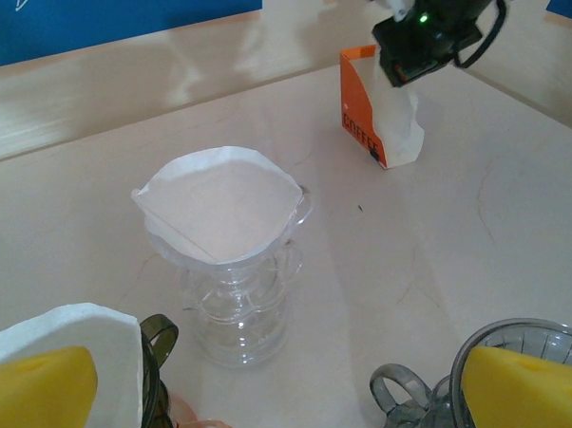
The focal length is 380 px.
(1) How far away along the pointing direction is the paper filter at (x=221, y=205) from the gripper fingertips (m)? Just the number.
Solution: 0.172
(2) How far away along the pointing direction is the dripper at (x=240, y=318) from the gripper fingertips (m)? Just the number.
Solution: 0.179
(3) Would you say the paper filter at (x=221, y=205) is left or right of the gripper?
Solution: left
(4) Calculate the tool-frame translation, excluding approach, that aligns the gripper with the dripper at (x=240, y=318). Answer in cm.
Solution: 3.1 to the left / 13.1 down
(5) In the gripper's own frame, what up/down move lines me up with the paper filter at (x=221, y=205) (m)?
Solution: 0.027 down
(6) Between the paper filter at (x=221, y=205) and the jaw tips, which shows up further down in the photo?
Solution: the jaw tips
